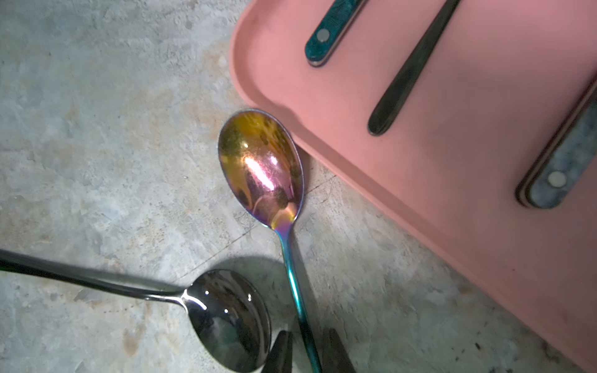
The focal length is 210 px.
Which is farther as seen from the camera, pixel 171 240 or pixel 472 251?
pixel 171 240

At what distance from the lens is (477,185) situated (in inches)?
3.31

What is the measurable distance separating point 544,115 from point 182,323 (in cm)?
18.4

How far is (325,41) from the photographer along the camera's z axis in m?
0.096

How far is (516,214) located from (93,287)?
0.207m

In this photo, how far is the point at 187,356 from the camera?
0.110 m

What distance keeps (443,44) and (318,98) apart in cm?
5.4

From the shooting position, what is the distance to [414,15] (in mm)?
89

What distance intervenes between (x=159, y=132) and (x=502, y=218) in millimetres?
161

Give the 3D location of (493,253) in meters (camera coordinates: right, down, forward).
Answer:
(0.077, 0.026, 0.084)

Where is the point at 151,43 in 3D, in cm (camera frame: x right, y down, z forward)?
(-8.5, -7.3, 11.6)

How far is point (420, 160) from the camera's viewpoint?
0.289 feet

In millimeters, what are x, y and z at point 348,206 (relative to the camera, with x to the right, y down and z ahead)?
(20, 9, 95)

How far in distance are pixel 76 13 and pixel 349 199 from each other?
0.190 metres

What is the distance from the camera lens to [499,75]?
0.082 metres

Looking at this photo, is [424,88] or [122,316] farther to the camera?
[122,316]

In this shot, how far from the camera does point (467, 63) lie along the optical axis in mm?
84

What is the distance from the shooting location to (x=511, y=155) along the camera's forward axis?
82 millimetres

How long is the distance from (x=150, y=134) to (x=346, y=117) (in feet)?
0.335

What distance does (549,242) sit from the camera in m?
0.081

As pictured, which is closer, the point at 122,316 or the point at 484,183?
the point at 484,183
